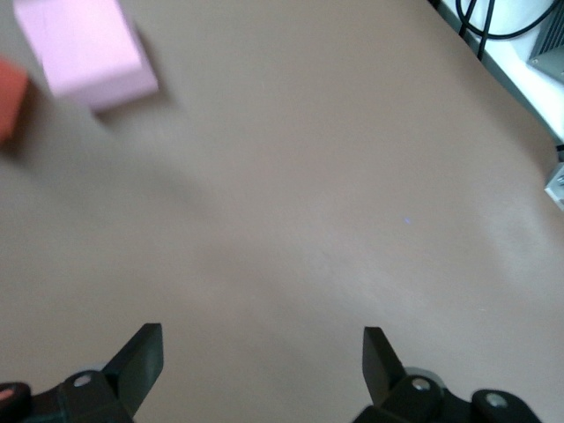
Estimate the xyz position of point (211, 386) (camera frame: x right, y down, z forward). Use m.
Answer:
(-0.071, 0.166, 0.329)

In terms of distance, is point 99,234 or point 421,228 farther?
point 421,228

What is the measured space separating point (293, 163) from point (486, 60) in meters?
0.234

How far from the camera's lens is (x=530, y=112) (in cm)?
36.7

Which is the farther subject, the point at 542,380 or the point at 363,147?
the point at 542,380

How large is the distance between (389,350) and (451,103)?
30.6 centimetres

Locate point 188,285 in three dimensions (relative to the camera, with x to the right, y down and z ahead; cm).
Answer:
(-9.0, 6.6, 31.7)

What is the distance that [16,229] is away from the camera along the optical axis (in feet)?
0.942

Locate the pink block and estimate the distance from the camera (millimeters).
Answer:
[84, 44], 233 millimeters

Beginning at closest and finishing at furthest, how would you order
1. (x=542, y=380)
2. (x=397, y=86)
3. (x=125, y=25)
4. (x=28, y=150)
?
(x=125, y=25) < (x=28, y=150) < (x=397, y=86) < (x=542, y=380)

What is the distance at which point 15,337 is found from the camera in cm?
29.4

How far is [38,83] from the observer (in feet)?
0.923

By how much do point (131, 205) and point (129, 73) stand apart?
0.111m

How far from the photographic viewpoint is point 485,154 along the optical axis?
361 mm

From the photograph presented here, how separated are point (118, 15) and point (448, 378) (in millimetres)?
461

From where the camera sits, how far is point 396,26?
0.331m

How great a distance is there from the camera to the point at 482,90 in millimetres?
354

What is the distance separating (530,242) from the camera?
381mm
